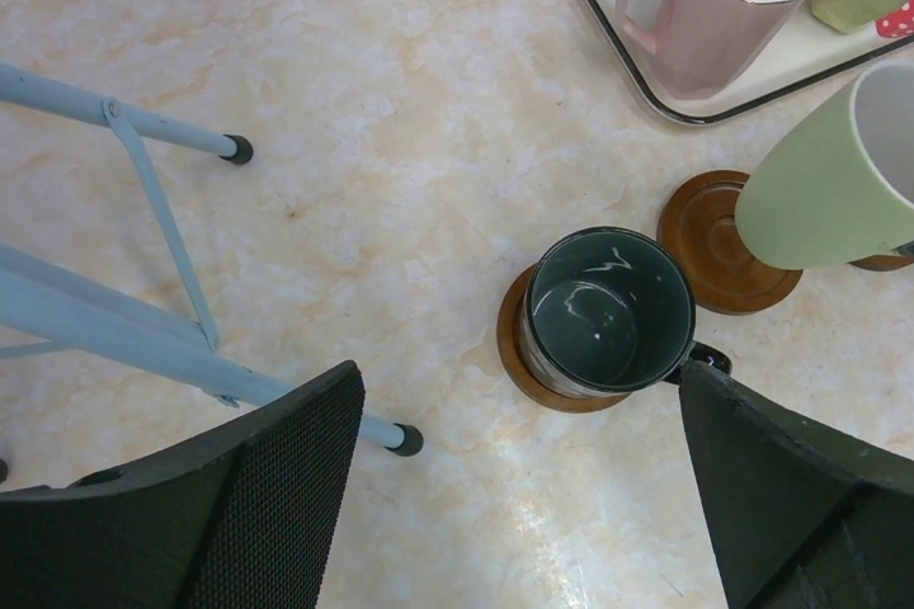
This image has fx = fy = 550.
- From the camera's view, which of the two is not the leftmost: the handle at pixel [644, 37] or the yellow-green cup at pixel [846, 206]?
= the yellow-green cup
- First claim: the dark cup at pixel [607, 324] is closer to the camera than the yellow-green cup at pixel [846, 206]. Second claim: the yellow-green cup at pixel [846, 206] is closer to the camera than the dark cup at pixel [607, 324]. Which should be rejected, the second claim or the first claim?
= the first claim
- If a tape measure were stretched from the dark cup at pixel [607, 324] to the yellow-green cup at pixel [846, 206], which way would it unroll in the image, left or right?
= right
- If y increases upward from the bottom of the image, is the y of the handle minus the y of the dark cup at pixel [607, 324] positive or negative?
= positive
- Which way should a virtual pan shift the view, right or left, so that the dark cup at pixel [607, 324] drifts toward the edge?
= left
